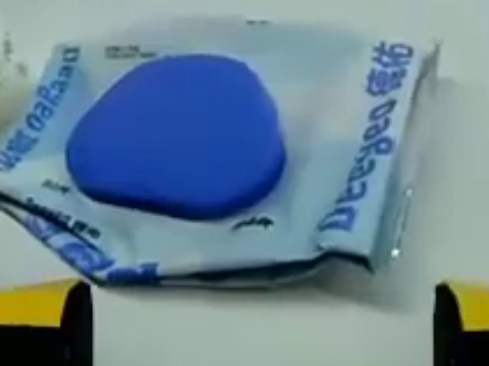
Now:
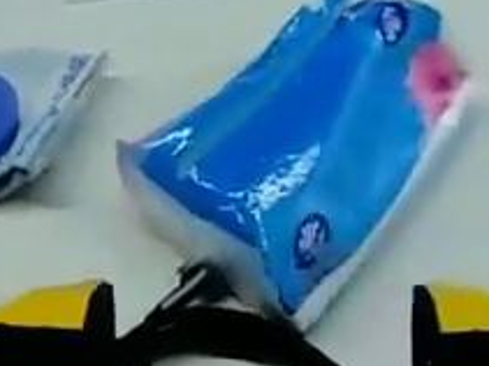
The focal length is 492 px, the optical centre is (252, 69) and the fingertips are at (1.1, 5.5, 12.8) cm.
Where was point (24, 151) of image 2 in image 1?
[352, 221]
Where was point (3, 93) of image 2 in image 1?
[246, 91]
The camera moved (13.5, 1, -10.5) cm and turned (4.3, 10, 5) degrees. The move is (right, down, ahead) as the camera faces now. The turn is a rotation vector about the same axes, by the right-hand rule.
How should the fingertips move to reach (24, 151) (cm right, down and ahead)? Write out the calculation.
Same point in image 1: (352, 221)
Lens distortion: too large to triangulate
Depth ≈ 25.0 cm
Right of the camera ≈ -12.7 cm
Down from the camera ≈ 4.6 cm
Offset = (right, down, depth) - fingertips = (-12.7, 4.6, 25.0) - (1.1, 5.5, 12.8) = (-13.8, -0.9, 12.2) cm
Would the fingertips close on that exact spot? no
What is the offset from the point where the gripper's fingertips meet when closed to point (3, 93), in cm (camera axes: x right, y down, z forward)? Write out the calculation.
Same point in image 1: (246, 91)
Lens distortion: too large to triangulate
Depth ≈ 30.9 cm
Right of the camera ≈ -17.2 cm
Down from the camera ≈ 1.7 cm
Offset = (right, down, depth) - fingertips = (-17.2, 1.7, 30.9) - (1.1, 5.5, 12.8) = (-18.3, -3.8, 18.1) cm
Would the fingertips close on that exact spot? no
